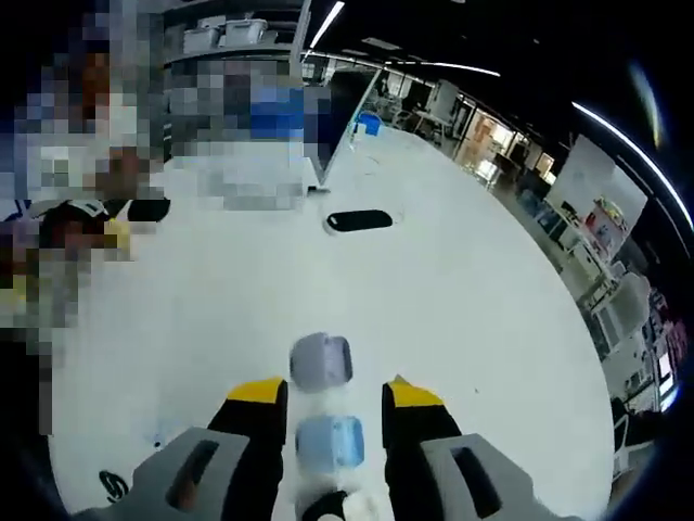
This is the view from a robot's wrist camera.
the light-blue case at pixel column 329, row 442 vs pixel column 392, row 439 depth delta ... 81 millimetres
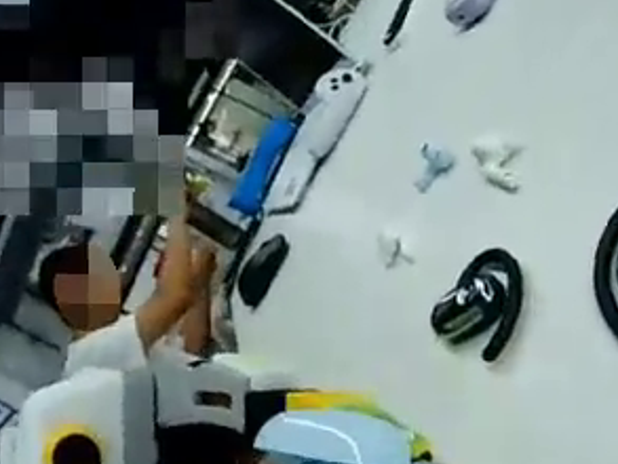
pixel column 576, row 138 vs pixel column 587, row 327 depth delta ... 41 millimetres
